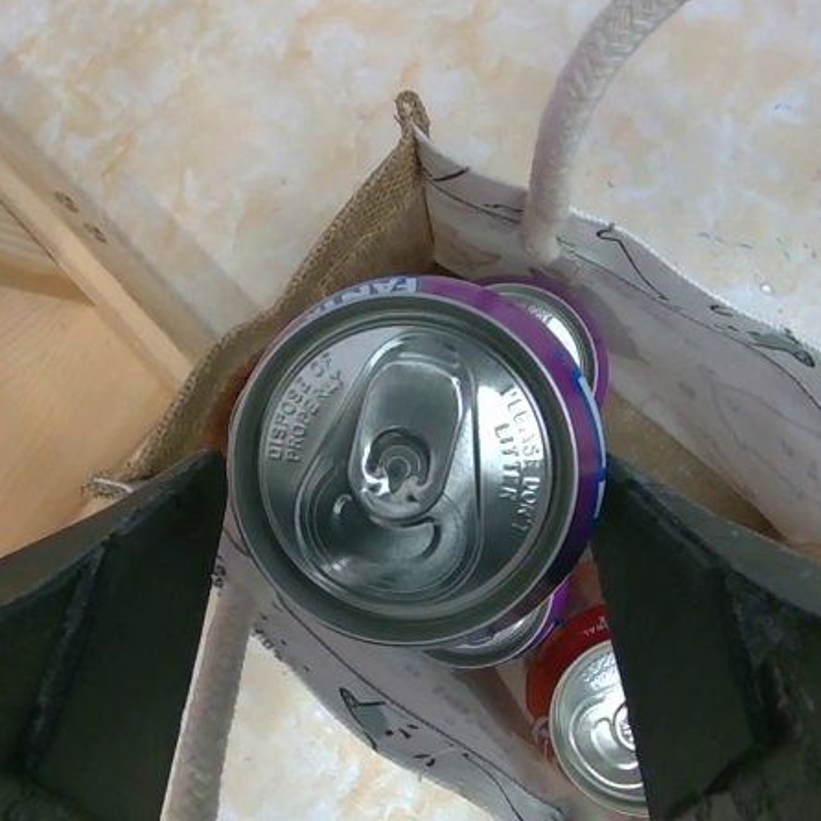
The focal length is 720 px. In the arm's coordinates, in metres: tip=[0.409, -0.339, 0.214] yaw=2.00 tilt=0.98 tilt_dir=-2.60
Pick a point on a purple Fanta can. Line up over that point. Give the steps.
Purple Fanta can: at (418, 444)
Spot straight below the gripper: (405, 472)
Error right in the image ≈ 0.007 m
Error up in the image ≈ 0.006 m
Image right, in the arm's axes = (cos(yaw), sin(yaw)) = (cos(2.00), sin(2.00)) = (-0.416, 0.909)
Image up, in the arm's axes = (-sin(yaw), cos(yaw)) = (-0.909, -0.416)
Move = error right × image right + error up × image up = 0.007 × (-0.416, 0.909) + 0.006 × (-0.909, -0.416) = (-0.008, 0.004) m
Target = tip + move = (0.409, -0.339) + (-0.008, 0.004) = (0.401, -0.335) m
Distance to move = √((-0.008)² + 0.004²) = 0.009 m
Lined up to begin with (within 0.02 m)? 0.009 < 0.02, so yes
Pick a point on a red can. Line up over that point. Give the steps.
Red can: at (586, 628)
Spot straight below the gripper: (405, 472)
Error right in the image ≈ 0.042 m
Error up in the image ≈ -0.051 m
Image right, in the arm's axes = (cos(yaw), sin(yaw)) = (cos(2.00), sin(2.00)) = (-0.416, 0.909)
Image up, in the arm's axes = (-sin(yaw), cos(yaw)) = (-0.909, -0.416)
Move = error right × image right + error up × image up = 0.042 × (-0.416, 0.909) + (-0.051) × (-0.909, -0.416) = (0.029, 0.059) m
Target = tip + move = (0.409, -0.339) + (0.029, 0.059) = (0.438, -0.280) m
Distance to move = √(0.029² + 0.059²) = 0.066 m
Lined up to begin with (within 0.02 m)? 0.066 ≥ 0.02, so no
